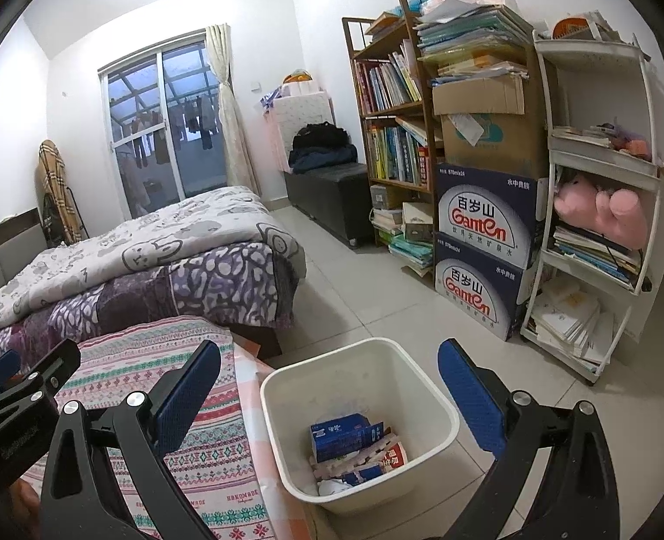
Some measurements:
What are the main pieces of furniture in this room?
Bed, bookshelf, black bench, white shelf rack
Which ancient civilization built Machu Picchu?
Machu Picchu was built by the Inca civilization.
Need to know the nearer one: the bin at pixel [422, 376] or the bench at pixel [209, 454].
the bench
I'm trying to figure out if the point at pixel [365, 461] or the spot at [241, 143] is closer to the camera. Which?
the point at pixel [365, 461]
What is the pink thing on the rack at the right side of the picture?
A plush toy
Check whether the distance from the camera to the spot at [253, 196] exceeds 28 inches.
yes
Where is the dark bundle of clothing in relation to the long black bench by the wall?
On top of it
